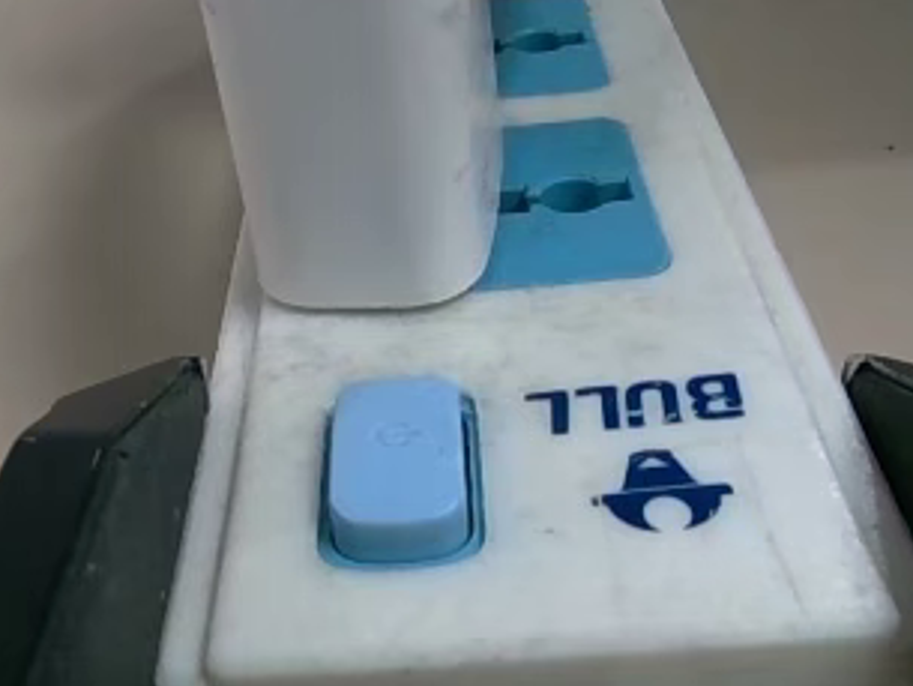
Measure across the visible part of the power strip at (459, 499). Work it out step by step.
True span ≈ 6.0 cm
Edge pixels: (165, 632), (815, 340)
Span in the image = √((815 - 165)² + (632 - 340)²) = 713 px
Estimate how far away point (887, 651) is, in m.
0.079
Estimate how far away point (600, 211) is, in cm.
12.3
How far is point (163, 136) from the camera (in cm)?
21.0
